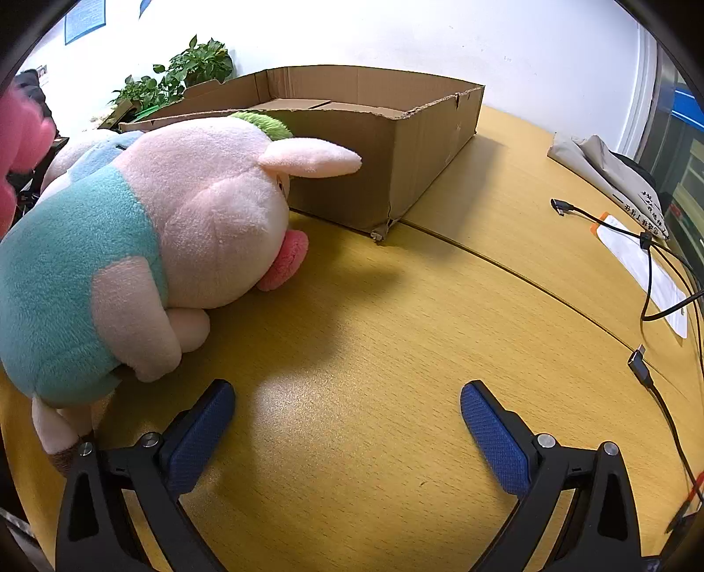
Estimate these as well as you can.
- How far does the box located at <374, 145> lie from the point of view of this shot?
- 0.124 metres.
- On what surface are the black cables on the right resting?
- On the wooden table
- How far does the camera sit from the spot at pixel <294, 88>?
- 0.461 metres or so.
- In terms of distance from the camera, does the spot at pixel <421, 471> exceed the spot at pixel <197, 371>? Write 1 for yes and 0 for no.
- 0
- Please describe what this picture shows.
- The picture shows a robot gripper with two blue-padded fingers above a wooden table, on which there are a plush toy, an open container, black cables and some folded fabric, with a leafy plant in the background.
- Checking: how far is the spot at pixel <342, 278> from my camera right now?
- Around 0.158 metres.
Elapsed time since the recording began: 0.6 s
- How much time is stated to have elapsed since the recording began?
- The stated elapsed time is 0.6 s.
